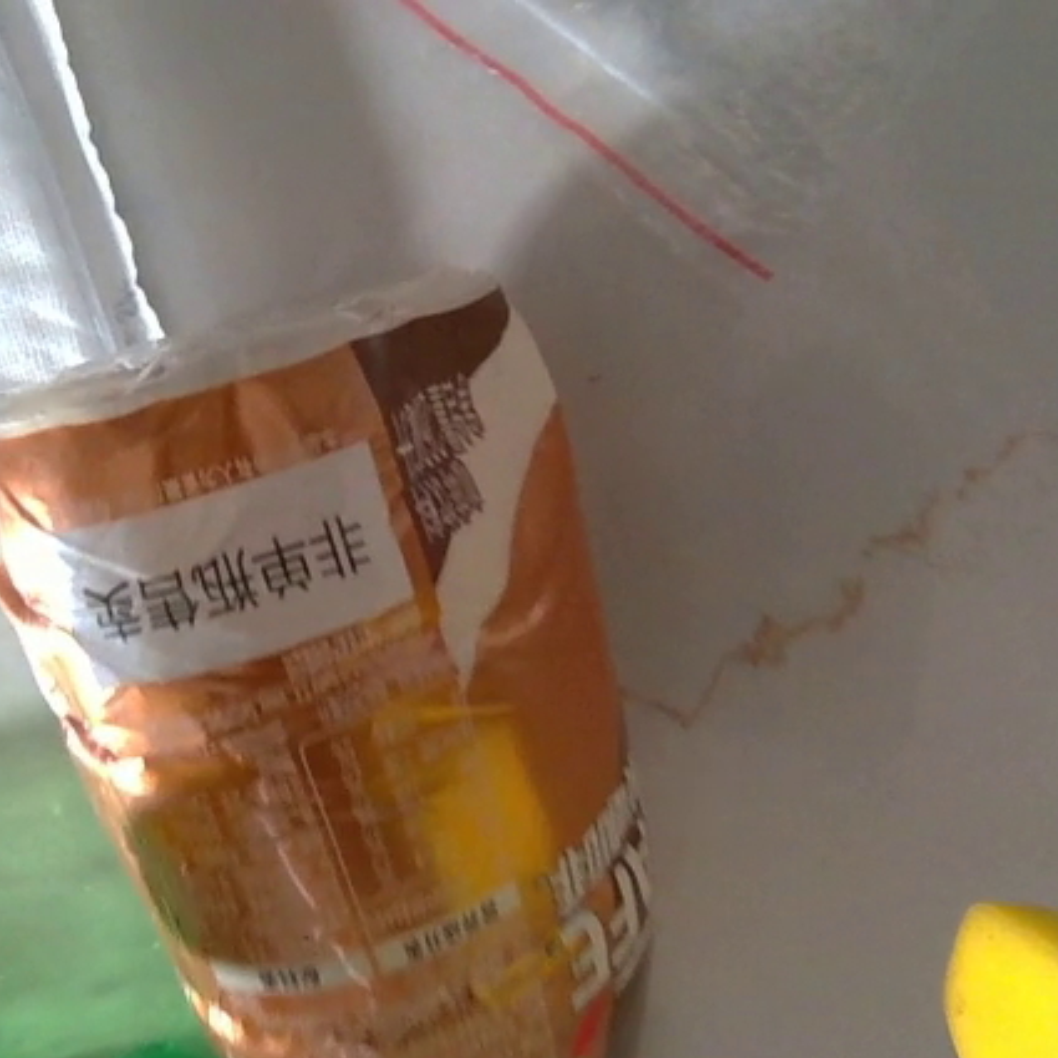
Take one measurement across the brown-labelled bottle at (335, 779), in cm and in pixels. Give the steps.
Physical size ≈ 5.1 cm
Endpoints: (117, 841), (621, 700)
Apparent size = √((621 − 117)² + (841 − 700)²) = 523 px
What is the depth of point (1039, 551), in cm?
12.5
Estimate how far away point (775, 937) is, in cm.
14.5
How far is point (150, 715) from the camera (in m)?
0.08
